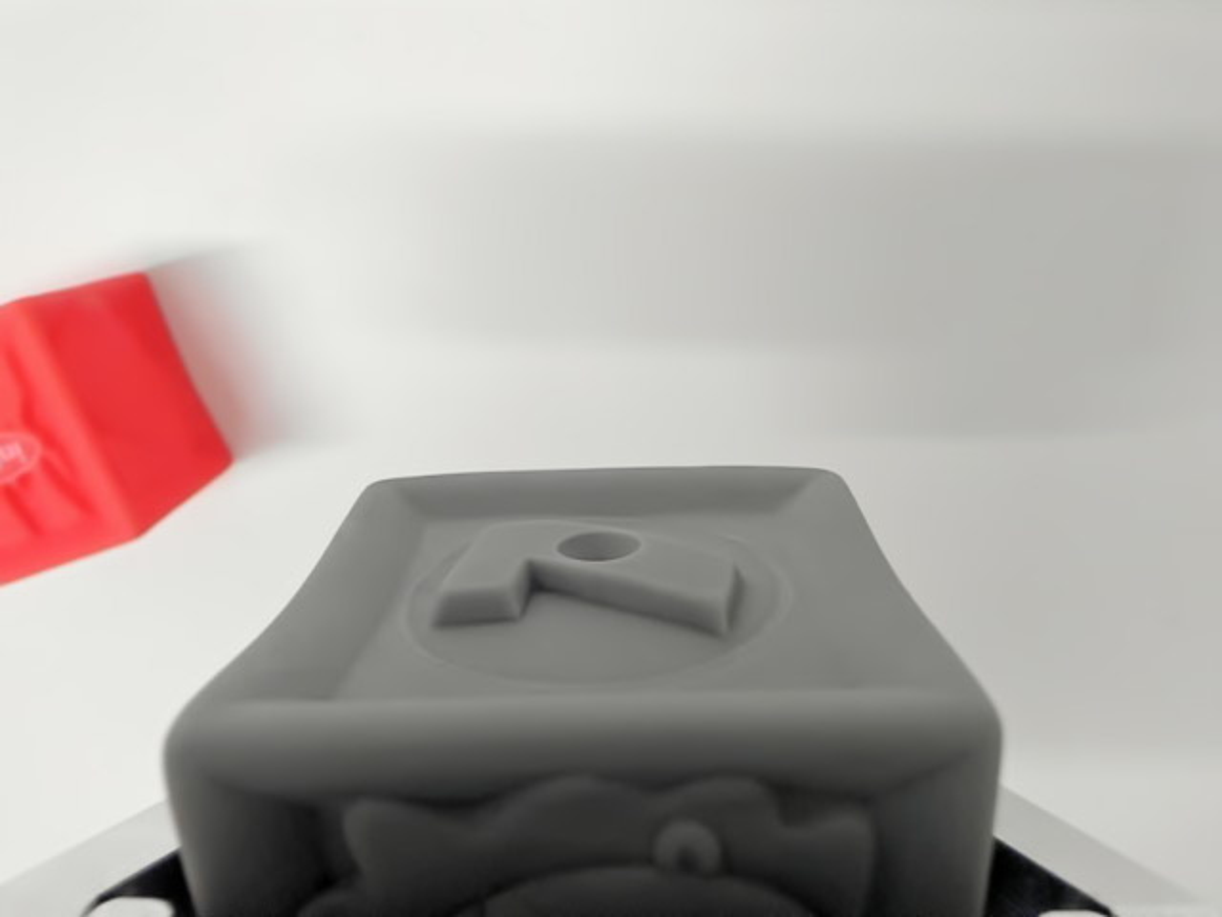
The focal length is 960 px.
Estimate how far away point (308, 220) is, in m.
0.240
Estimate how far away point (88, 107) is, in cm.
23.4
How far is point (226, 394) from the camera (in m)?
0.252
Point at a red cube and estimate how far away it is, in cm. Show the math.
Position in the image: (92, 425)
Opposite edges: (40, 296), (124, 542)
Size in pixels = sqrt((124 - 40)^2 + (542 - 296)^2) = 260 px
Actual size: about 5.4 cm
Distance = focal length * actual size / size in pixels = 960 * 5.4 / 260 = 19.9 cm
